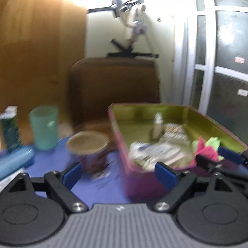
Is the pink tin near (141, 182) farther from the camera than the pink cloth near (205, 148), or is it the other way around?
pink cloth

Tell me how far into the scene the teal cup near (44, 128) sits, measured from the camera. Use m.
0.313

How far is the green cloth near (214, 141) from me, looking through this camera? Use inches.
14.0

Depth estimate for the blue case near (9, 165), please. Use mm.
220

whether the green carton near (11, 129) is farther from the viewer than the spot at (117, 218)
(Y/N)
Y

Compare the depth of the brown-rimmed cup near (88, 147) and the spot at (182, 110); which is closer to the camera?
brown-rimmed cup near (88, 147)

